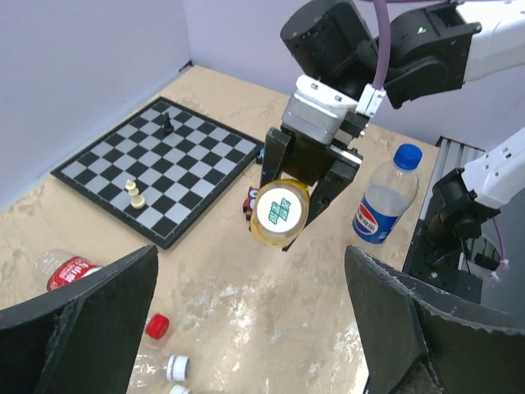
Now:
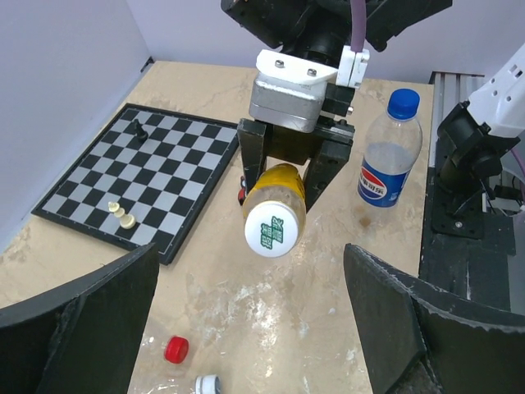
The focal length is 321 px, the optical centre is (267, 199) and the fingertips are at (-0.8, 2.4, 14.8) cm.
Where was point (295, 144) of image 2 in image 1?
[310, 161]
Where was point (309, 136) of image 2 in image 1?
[324, 154]
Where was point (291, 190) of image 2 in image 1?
[301, 190]
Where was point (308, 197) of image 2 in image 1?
[311, 209]
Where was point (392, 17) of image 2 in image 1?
[411, 86]
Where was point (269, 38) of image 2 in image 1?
[311, 71]
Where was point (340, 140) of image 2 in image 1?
[348, 163]
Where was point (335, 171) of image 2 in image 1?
[339, 190]
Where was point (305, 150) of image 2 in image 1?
[317, 168]
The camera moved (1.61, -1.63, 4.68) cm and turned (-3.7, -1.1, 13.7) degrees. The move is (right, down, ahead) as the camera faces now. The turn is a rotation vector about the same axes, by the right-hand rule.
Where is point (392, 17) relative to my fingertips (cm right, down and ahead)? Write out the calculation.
Same point in image 1: (411, 86)
Lens distortion: small
Corrected for the turn = (411, 86) rotated by (3.7, 1.1, -13.7) degrees = (388, 28)
Parallax in y = 28 - 17 = 11 px
Pixels from centre = 28 - 199 = -171 px
Depth = (focal length * move down - pixels from centre * move ahead) / parallax = (321 * (-1.63) - (-171) * 4.68) / 11 = (-523.23 - (-800.28)) / 11 = 277.05 / 11 = 25.2 cm
Right of the camera ≈ 9.9 cm
Down from the camera ≈ -14.5 cm
Offset = (right, down, depth) - fingertips = (9.9, -14.5, 25.2) - (-0.8, 2.4, 14.8) = (10.7, -16.9, 10.4) cm
Between the fingers? no
